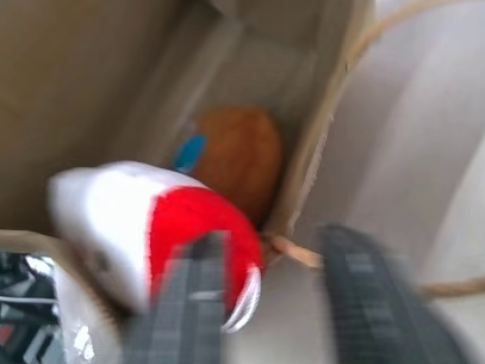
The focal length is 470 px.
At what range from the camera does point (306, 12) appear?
0.28m

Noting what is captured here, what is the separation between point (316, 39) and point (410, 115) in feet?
0.31

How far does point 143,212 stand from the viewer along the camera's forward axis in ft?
0.61

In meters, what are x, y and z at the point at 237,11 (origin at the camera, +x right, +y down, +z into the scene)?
(-0.003, -0.114, 0.315)

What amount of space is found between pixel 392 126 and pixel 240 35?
149 millimetres

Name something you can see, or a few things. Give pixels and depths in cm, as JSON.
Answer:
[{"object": "brown bear", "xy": [232, 154], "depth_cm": 24.9}]

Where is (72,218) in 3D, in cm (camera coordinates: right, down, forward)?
(-8.1, 1.8, 22.0)

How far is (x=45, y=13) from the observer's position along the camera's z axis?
0.24m

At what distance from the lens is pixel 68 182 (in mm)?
232

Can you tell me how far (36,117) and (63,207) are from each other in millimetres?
67

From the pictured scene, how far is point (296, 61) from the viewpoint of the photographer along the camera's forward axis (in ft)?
1.02

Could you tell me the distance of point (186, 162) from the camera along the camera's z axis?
10.30 inches

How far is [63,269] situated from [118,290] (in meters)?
0.03

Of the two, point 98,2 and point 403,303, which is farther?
point 98,2

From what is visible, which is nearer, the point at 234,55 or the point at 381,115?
the point at 381,115

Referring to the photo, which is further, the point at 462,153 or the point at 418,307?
the point at 462,153

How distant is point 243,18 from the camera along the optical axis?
12.61 inches

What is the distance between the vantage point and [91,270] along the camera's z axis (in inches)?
8.40
